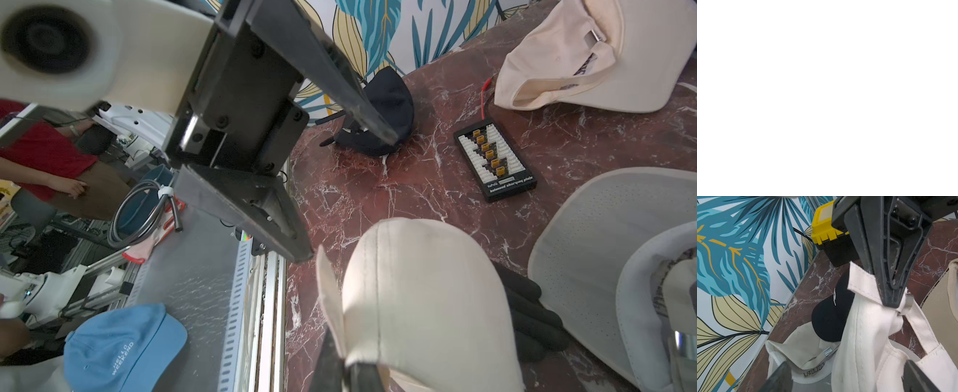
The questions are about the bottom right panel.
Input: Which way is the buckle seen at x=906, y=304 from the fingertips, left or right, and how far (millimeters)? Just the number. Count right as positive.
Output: +50
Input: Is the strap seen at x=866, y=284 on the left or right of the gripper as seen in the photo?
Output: right
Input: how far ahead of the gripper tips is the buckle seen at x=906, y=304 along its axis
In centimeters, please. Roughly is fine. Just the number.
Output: 5
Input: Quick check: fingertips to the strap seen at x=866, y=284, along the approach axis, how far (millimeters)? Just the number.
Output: 34
